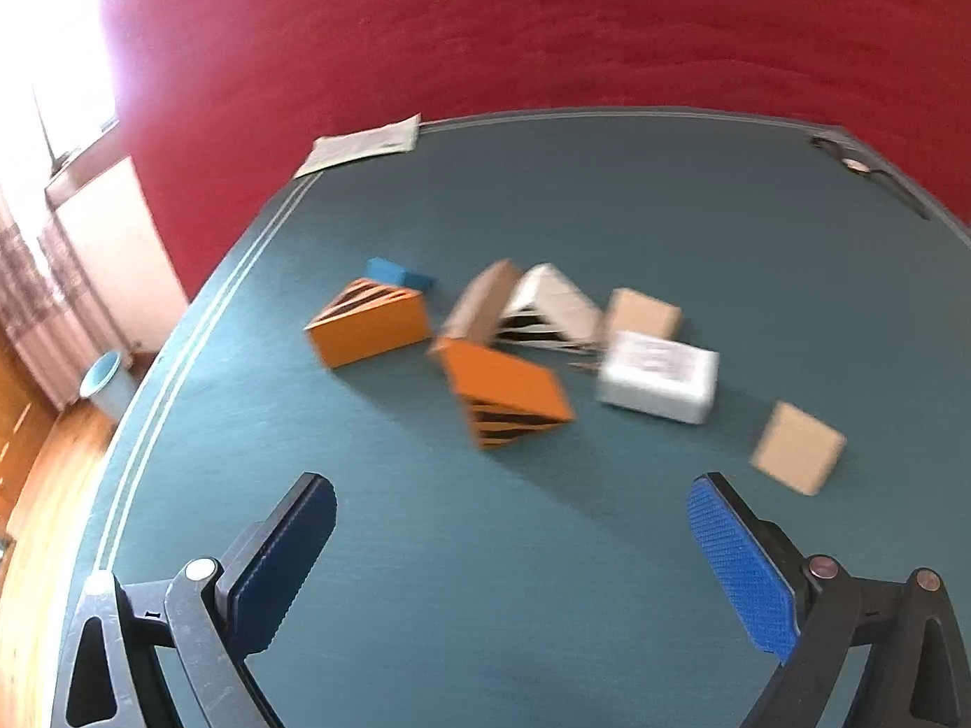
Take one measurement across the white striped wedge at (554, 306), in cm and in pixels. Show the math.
Physical size: about 3.8 cm
Edges: (547, 349), (561, 272)
Size in the image = sqrt((561 - 547)^2 + (349 - 272)^2) = 78 px
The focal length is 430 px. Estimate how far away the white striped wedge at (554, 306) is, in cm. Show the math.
Depth = focal length * physical size / size in the image = 430 * 3.8 / 78 = 20.9 cm
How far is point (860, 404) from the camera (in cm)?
15.8
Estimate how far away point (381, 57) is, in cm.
44.6
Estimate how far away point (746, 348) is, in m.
0.192
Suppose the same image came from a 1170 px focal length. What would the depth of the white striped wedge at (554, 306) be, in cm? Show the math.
Depth = focal length * physical size / size in the image = 1170 * 3.8 / 78 = 57.0 cm
